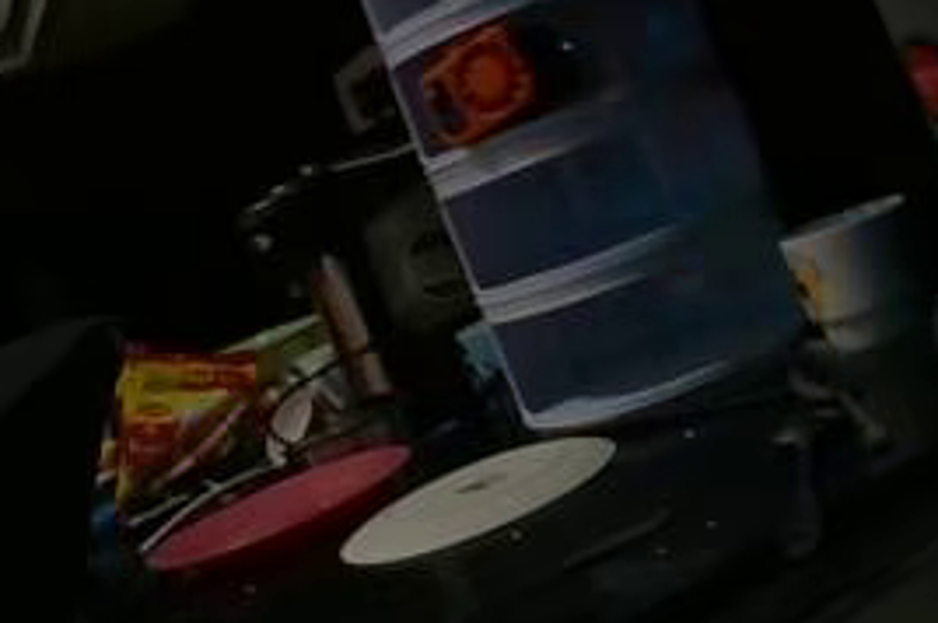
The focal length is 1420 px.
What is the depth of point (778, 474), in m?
0.729
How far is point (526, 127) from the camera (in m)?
0.993
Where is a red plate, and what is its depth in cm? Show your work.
Location: (327, 498)
Endpoints: (154, 567), (405, 467)
Size in pixels = √((405 - 154)² + (567 - 467)²) = 270 px
Actual size ≈ 19.6 cm
Distance from the camera = focal length × actual size / size in pixels = 1420 × 19.6 / 270 = 103.1 cm
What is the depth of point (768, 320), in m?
0.963
